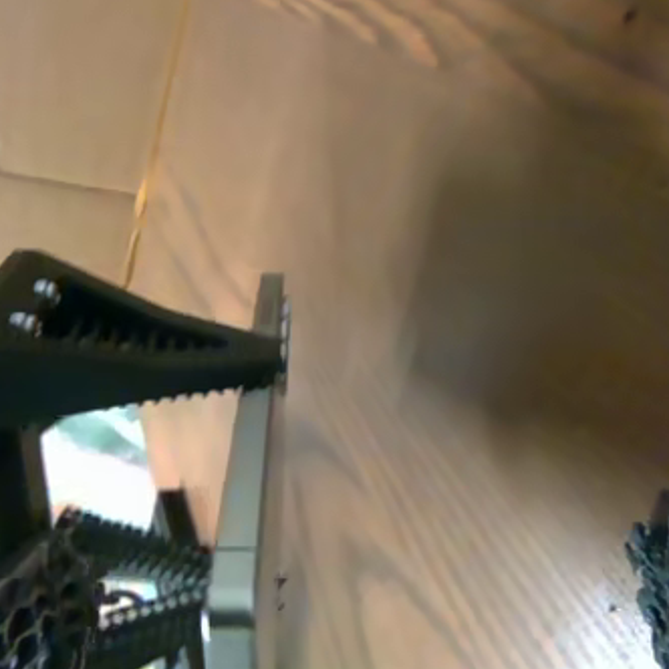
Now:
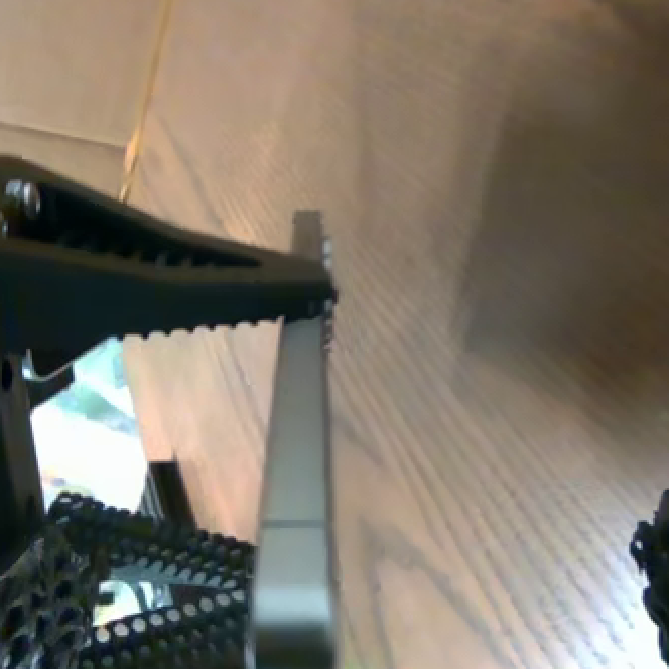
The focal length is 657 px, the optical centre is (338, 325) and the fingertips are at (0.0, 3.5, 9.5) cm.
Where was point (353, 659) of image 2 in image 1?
[336, 663]
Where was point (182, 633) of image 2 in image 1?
[166, 621]
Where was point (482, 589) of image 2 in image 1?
[444, 594]
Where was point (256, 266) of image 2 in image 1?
[224, 345]
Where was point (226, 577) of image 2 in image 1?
[200, 576]
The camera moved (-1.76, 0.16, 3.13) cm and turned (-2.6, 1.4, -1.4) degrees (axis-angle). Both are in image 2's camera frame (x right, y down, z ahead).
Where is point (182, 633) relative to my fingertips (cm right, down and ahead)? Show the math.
Same point in image 1: (166, 621)
Lens distortion: small
Corrected for the turn = (166, 621) rotated by (2.6, -1.4, 1.4) degrees = (145, 583)
Parallax in y = 583 - 633 = -50 px
Pixels from centre = 583 - 325 = 258 px
Depth = (focal length × move down - pixels from centre × move ahead) / parallax = (657 × 0.16 - 258 × 3.13) / (-50) = (105.12 - 807.54) / (-50) = -702.42 / (-50) = 14.0 cm
Right of the camera = (x - centre x) × depth / focal length = (182 - 338) × 14.0 / 657 = -3.3 cm
Down from the camera = (y - centre y) × depth / focal length = (633 - 325) × 14.0 / 657 = 6.6 cm
From the fingertips = (right, down, depth) - fingertips = (-3.3, 6.6, 14.0) - (0.0, 3.5, 9.5) = (-3.3, 3.1, 4.5) cm
Between the fingers? no
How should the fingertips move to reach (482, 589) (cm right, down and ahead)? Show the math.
Same point in image 1: (444, 594)
Lens distortion: small
Corrected for the turn = (444, 594) rotated by (2.6, -1.4, 1.4) degrees = (420, 561)
Parallax in x = 420 - 482 = -62 px
Pixels from centre = 420 - 338 = 82 px
Depth = (focal length × move right - pixels from centre × move ahead) / parallax = (657 × (-1.76) - 82 × 3.13) / (-62) = (-1156.32 - 256.66) / (-62) = -1412.98 / (-62) = 22.8 cm
Right of the camera = (x - centre x) × depth / focal length = (482 - 338) × 22.8 / 657 = 5.0 cm
Down from the camera = (y - centre y) × depth / focal length = (589 - 325) × 22.8 / 657 = 9.2 cm
From the fingertips = (right, down, depth) - fingertips = (5.0, 9.2, 22.8) - (0.0, 3.5, 9.5) = (5.0, 5.7, 13.3) cm
Between the fingers? no
